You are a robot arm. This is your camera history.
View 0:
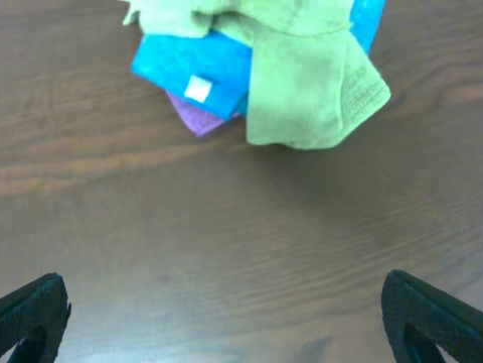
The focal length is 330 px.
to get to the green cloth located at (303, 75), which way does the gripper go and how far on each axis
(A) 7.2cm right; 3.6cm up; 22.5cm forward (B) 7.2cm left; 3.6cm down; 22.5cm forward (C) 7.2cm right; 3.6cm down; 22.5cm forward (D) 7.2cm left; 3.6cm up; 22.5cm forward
A
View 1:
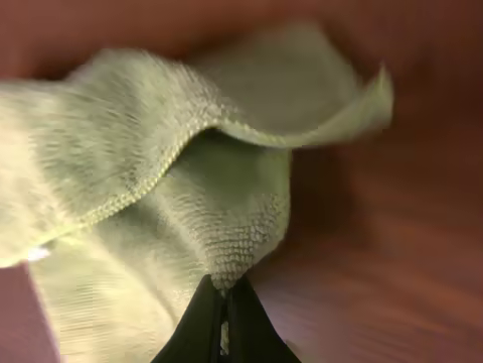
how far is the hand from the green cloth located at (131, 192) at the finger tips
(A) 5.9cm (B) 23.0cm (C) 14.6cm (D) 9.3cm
D
